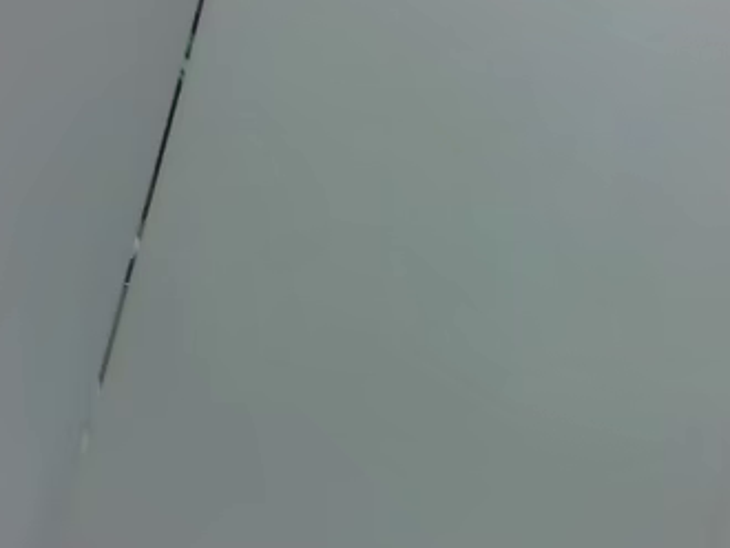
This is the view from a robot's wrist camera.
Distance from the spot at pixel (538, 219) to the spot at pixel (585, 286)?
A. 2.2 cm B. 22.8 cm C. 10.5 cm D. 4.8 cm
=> D
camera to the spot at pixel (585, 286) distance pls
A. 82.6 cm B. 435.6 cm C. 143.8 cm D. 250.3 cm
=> A
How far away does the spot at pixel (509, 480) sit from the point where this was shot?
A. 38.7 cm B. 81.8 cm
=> B
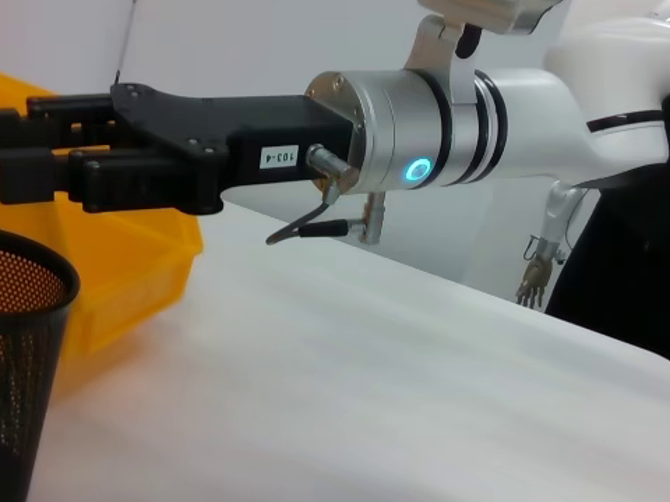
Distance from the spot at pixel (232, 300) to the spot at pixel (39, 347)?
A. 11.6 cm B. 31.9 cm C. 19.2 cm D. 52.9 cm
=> B
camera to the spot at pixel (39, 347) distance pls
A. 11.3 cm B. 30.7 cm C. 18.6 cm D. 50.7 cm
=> B
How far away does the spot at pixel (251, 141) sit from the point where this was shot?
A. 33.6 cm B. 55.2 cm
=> A
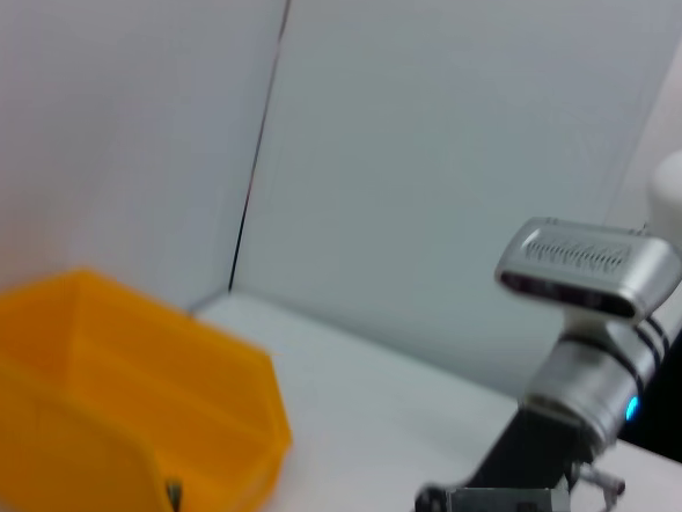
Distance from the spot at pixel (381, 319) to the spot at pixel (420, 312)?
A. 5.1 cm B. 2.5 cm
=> A
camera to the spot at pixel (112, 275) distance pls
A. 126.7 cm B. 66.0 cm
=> B
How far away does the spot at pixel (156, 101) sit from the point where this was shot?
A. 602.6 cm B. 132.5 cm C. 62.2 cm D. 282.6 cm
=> C
